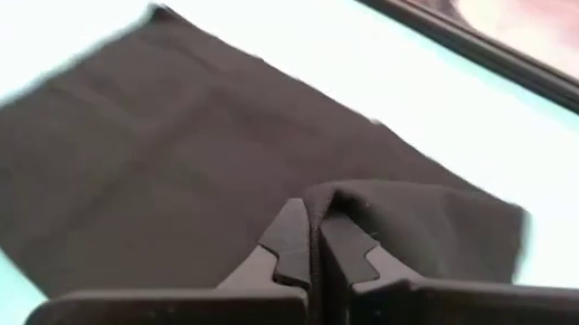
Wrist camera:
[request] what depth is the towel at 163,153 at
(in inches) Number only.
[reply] 10.0
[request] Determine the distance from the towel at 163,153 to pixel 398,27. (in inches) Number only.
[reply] 10.9
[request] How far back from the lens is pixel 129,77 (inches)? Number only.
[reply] 11.5
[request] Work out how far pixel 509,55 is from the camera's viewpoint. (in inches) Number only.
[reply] 13.8
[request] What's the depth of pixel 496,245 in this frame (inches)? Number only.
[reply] 9.5
